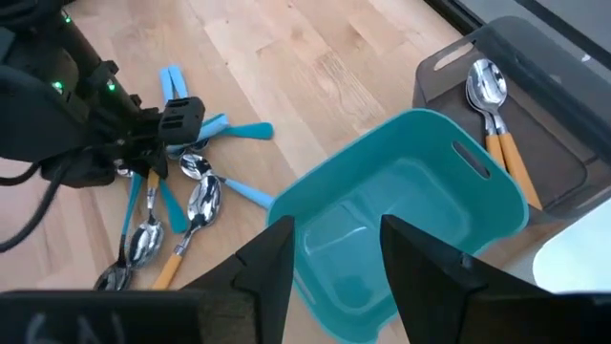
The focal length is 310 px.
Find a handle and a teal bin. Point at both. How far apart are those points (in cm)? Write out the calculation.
Handle: at (516, 167), depth ≈ 33.0 cm
Teal bin: at (414, 172), depth ≈ 35.8 cm
Gap in the image plane ≈ 10.1 cm
Depth gap = 35.8 - 33.0 = 2.8 cm
Straight-line distance = √(gap in the image plane² + depth gap²) = √(10.1² + 2.8²) = 10.5 cm
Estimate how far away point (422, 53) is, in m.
0.423
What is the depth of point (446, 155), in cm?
32.1
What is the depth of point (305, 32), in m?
0.461
